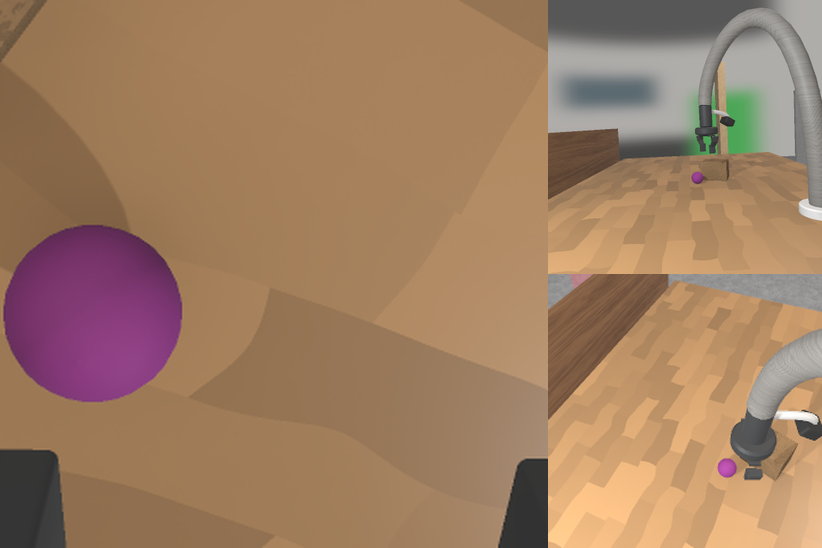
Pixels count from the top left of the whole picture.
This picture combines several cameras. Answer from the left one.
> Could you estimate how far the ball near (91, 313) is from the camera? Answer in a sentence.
Looking through the camera, the ball near (91, 313) is about 189 mm away.
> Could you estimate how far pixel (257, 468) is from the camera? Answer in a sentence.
Looking through the camera, pixel (257, 468) is about 263 mm away.
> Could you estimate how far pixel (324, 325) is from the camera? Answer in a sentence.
Looking through the camera, pixel (324, 325) is about 240 mm away.
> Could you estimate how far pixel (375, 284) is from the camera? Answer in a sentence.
Looking through the camera, pixel (375, 284) is about 235 mm away.
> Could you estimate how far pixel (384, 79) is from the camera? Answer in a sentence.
Looking through the camera, pixel (384, 79) is about 209 mm away.
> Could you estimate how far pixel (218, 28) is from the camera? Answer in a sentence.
Looking through the camera, pixel (218, 28) is about 201 mm away.
